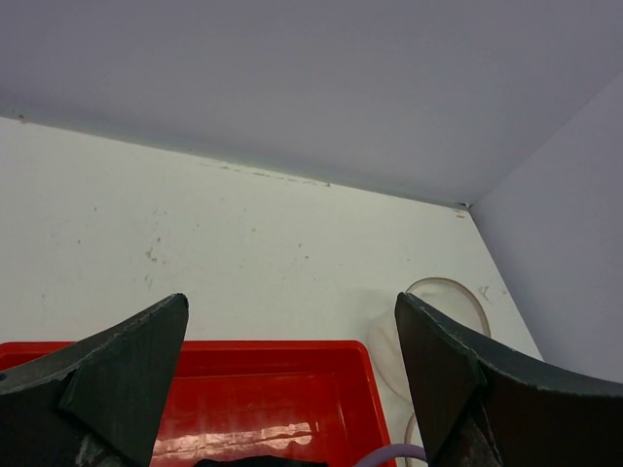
Work out how far point (220, 419) is from the camera's viewpoint. (in cm)
=> Looking through the camera, point (220, 419) is about 47.0 cm away.
closer one? point (77, 383) / point (164, 446)
=> Measured from the camera, the closer of point (77, 383) and point (164, 446) is point (77, 383).
What's the length of the vector from point (244, 315) to point (16, 280) (cm)?
=> A string stretched from point (244, 315) to point (16, 280) would measure 29.4 cm.
I need the actual distance from point (77, 383) to point (220, 419), not the on-screen one. (in cm)
=> Measured in 3D, the distance from point (77, 383) to point (220, 419) is 44.7 cm.
